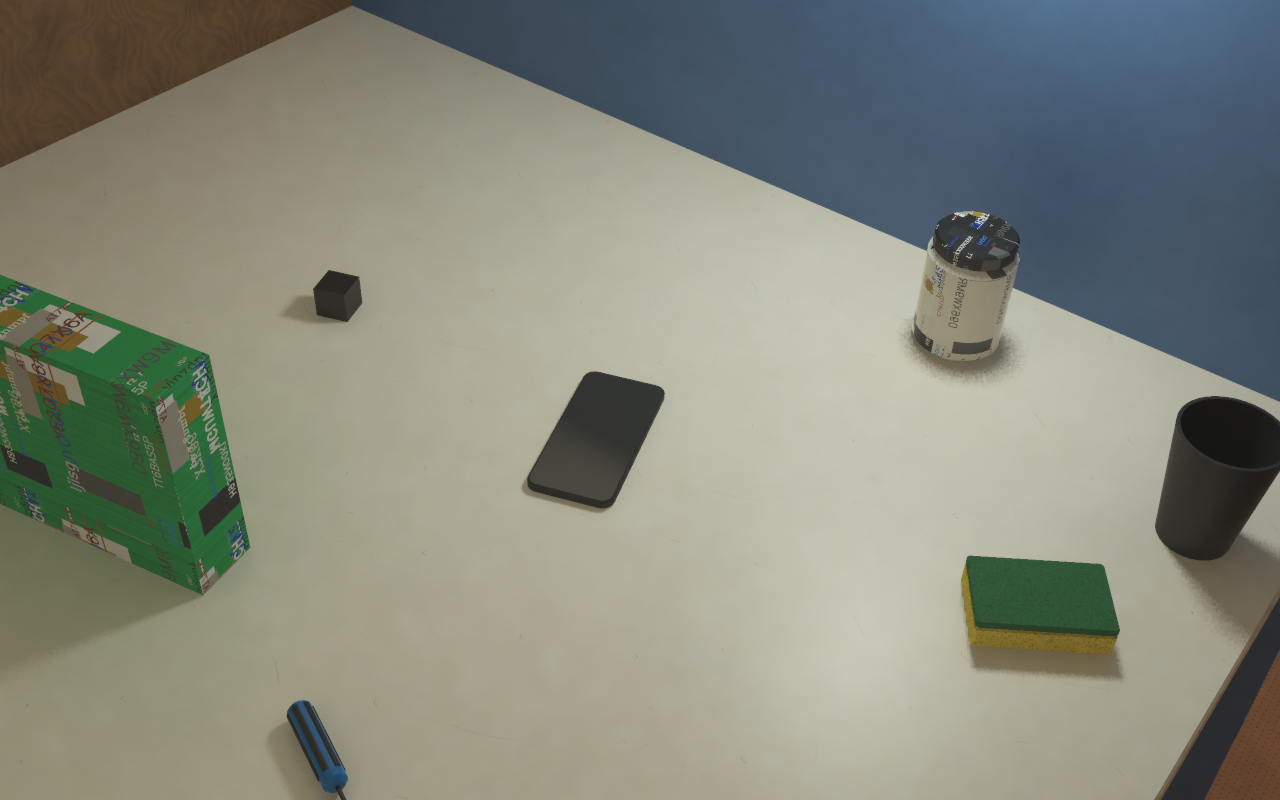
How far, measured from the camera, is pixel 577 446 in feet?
3.802

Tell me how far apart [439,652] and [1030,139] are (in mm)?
677

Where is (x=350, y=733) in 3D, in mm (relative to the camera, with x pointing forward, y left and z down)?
(955, 191, 221)

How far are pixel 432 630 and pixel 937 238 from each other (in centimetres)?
53.3

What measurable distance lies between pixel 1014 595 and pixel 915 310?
335 millimetres

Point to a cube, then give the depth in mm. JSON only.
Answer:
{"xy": [337, 295], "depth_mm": 1266}

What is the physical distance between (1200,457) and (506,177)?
2.439 feet

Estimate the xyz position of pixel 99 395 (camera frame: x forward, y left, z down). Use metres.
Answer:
(0.943, 0.353, -0.003)

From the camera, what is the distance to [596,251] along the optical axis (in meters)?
1.377

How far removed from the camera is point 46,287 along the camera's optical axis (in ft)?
4.294

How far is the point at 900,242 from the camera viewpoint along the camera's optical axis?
1.404 metres

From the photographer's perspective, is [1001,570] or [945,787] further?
[1001,570]

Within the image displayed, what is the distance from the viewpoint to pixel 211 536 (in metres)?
1.025

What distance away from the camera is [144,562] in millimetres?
1051

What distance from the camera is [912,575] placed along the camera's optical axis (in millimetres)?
1076

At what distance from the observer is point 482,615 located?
103.4cm

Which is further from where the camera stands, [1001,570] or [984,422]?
[984,422]

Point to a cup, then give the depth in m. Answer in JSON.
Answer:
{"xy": [1212, 488], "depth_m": 1.039}

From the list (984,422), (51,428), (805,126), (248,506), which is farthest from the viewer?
(805,126)
